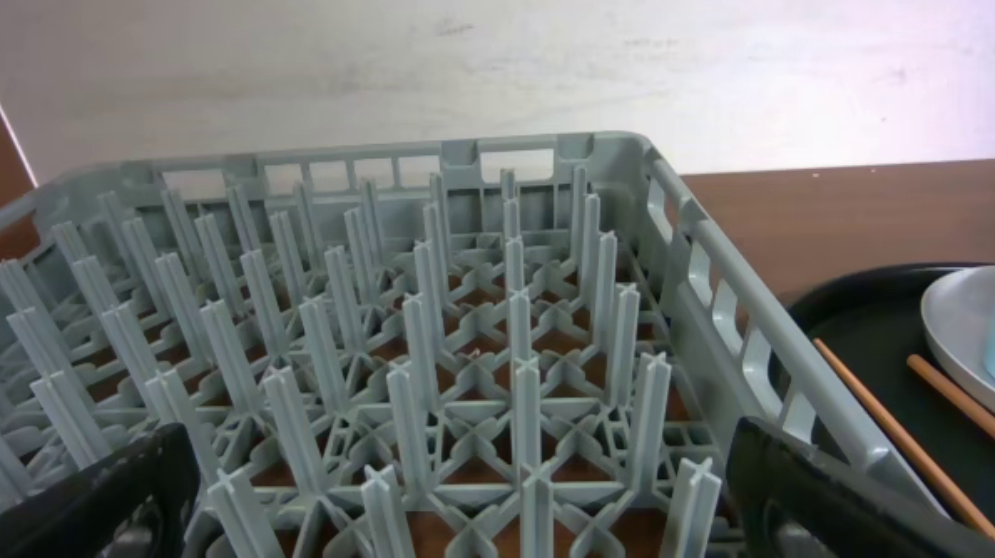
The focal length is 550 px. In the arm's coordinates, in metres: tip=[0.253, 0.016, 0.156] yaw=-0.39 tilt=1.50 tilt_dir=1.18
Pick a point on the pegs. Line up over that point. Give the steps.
Pegs: at (527, 416)
Going straight down, the gripper lands: below the image
Error right in the image: about 0.021 m
Error up in the image: about 0.104 m
Image right, in the arm's axes = (cos(yaw), sin(yaw)) = (cos(-0.39), sin(-0.39)) = (0.925, -0.380)
Image up, in the arm's axes = (-sin(yaw), cos(yaw)) = (0.380, 0.925)
Move = error right * image right + error up * image up = 0.021 * (0.925, -0.380) + 0.104 * (0.380, 0.925) = (0.059, 0.088) m
Target = tip + move = (0.253, 0.016) + (0.059, 0.088) = (0.312, 0.104) m
Length of the move = sqrt(0.059^2 + 0.088^2) = 0.106 m
Lined up before moving (within 0.02 m)? 0.106 >= 0.02, so no
